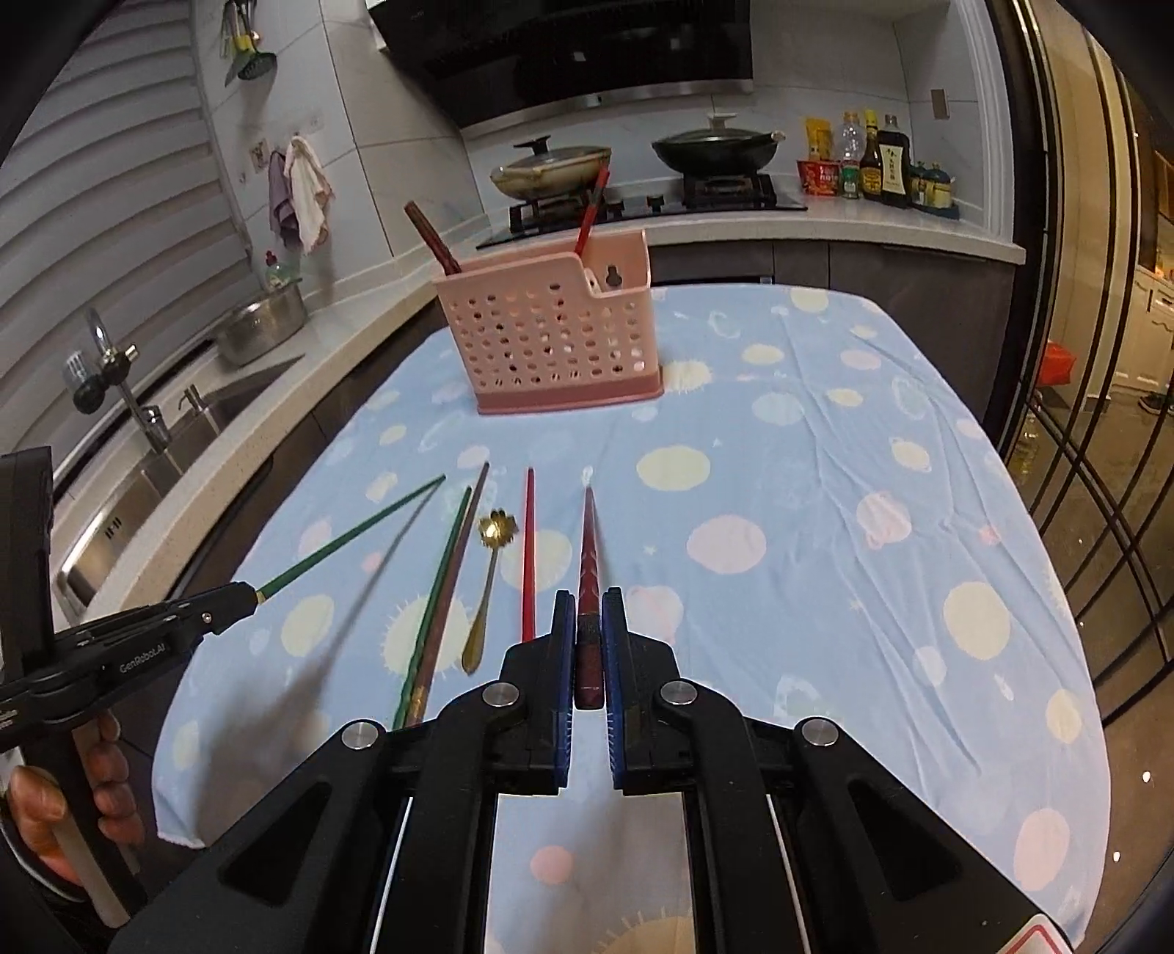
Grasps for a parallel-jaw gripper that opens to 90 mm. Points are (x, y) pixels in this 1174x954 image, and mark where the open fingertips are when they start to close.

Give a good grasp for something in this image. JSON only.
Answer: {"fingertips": [[481, 564], [512, 500]]}

